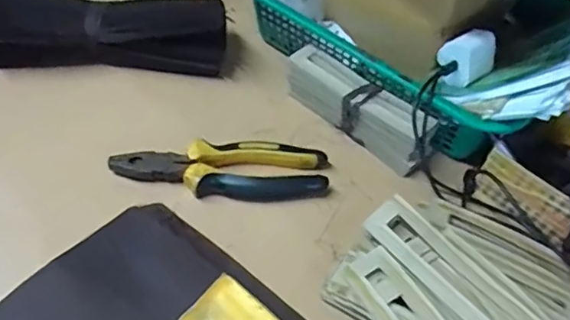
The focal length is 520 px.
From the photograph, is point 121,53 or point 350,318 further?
point 121,53

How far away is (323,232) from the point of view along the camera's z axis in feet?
1.539

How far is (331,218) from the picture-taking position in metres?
0.480

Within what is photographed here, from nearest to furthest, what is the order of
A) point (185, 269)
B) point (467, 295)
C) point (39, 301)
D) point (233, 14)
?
1. point (39, 301)
2. point (185, 269)
3. point (467, 295)
4. point (233, 14)

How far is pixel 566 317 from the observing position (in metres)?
0.417

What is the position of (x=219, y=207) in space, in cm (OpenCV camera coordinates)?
(-5.9, 4.2, 46.0)

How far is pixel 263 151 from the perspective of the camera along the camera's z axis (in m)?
0.503

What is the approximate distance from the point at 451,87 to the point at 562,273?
192 millimetres

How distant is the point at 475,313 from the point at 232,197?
22.0cm

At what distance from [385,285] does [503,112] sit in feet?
0.608

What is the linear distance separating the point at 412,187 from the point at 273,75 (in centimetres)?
21.9

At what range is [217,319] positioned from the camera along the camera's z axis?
339 millimetres

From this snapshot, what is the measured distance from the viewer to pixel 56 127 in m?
0.519

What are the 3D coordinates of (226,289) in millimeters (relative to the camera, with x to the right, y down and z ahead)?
(-40, 87, 349)

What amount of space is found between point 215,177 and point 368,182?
0.159 metres

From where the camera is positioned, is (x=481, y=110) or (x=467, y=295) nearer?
(x=467, y=295)

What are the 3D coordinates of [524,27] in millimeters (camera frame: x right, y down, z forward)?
(294, -163, 657)

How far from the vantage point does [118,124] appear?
21.24 inches

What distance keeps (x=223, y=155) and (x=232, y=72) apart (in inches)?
5.67

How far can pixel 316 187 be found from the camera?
487 millimetres

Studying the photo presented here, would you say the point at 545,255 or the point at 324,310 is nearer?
the point at 324,310

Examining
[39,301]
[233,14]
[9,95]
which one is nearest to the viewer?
[39,301]

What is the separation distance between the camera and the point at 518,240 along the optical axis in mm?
480
